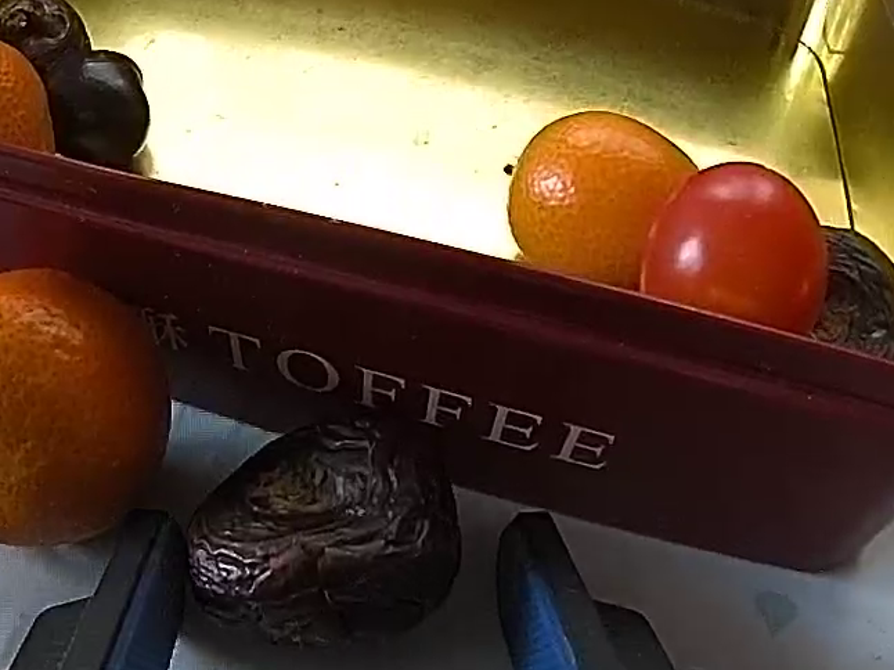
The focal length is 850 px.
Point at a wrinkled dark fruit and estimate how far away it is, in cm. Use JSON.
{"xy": [331, 536], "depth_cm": 10.1}
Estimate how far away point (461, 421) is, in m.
0.12
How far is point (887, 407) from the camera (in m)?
0.09
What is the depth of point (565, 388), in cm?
10.8
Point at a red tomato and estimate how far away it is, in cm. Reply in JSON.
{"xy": [739, 242], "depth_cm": 10.9}
